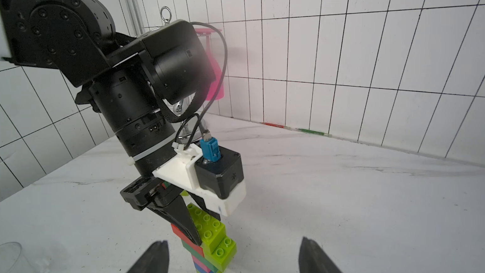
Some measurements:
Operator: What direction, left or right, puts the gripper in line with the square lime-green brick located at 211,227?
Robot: Left.
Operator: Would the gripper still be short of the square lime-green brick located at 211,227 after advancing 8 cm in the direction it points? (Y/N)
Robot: Y.
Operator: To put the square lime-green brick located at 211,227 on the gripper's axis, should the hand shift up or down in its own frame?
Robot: Down.
